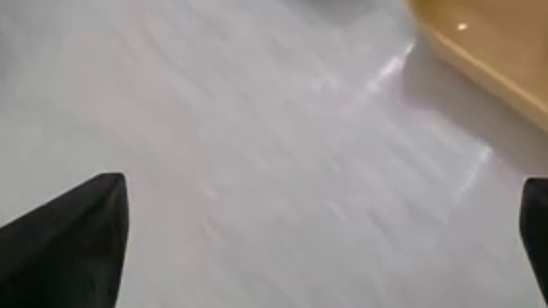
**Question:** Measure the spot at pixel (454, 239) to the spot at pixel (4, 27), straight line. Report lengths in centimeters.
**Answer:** 28.3

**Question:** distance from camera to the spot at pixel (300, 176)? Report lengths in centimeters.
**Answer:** 31.0

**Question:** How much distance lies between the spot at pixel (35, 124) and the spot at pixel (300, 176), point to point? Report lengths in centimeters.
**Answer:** 15.6

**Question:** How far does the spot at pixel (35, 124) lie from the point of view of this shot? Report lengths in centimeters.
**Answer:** 35.1

